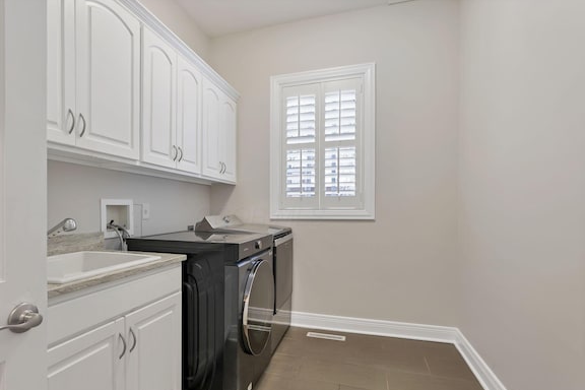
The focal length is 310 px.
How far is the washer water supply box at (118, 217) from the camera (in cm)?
196.6
